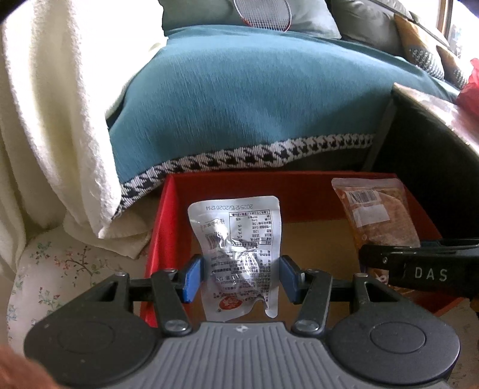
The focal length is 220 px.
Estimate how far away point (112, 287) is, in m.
0.079
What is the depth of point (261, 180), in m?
0.229
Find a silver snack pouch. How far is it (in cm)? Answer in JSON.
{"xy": [236, 254], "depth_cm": 13.5}
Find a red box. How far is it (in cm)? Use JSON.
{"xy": [168, 239], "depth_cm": 18.5}
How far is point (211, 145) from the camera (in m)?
0.202
